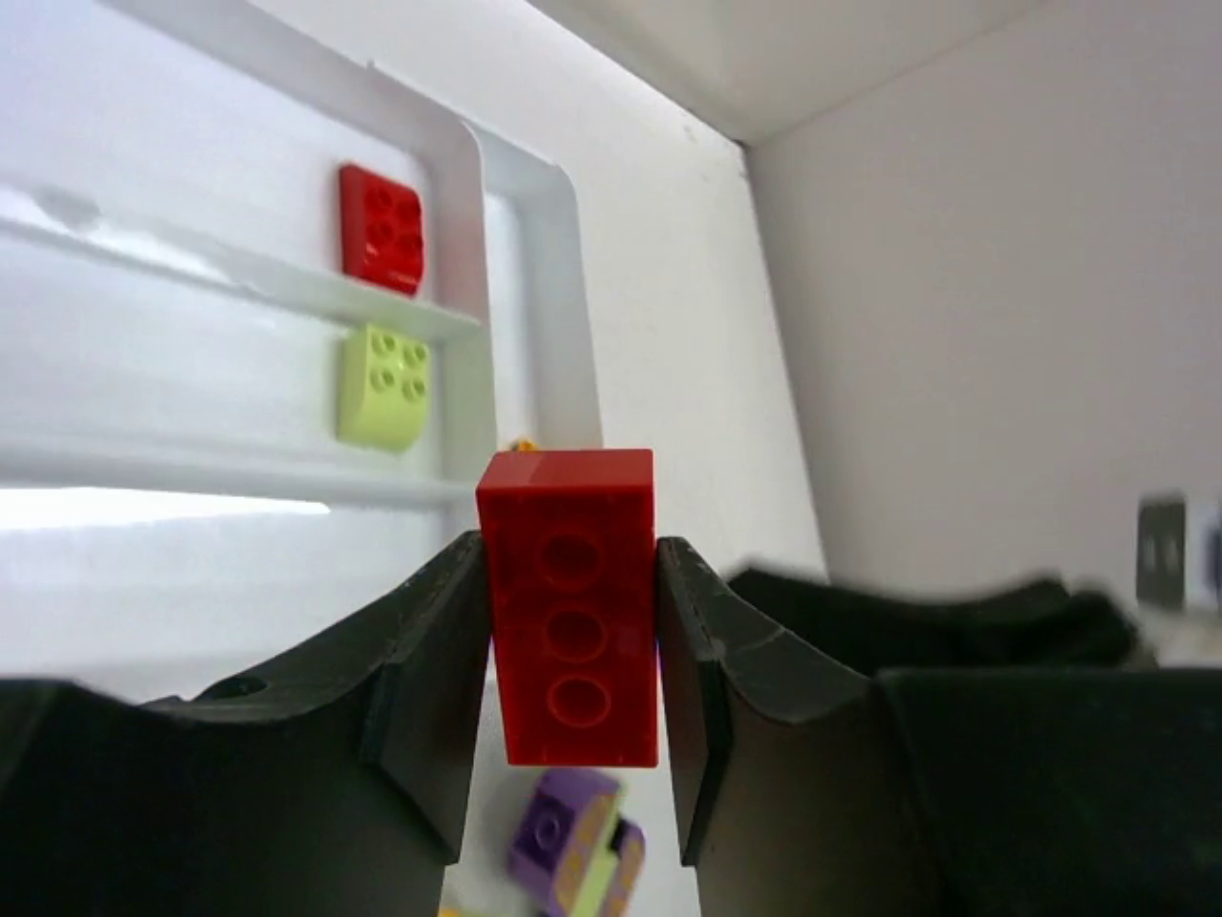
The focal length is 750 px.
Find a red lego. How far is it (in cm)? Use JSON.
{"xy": [566, 516], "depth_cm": 13.3}
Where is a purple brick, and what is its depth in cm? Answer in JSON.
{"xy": [566, 793], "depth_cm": 33.3}
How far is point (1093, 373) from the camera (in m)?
0.604
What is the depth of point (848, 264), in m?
0.725
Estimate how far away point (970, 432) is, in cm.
66.2
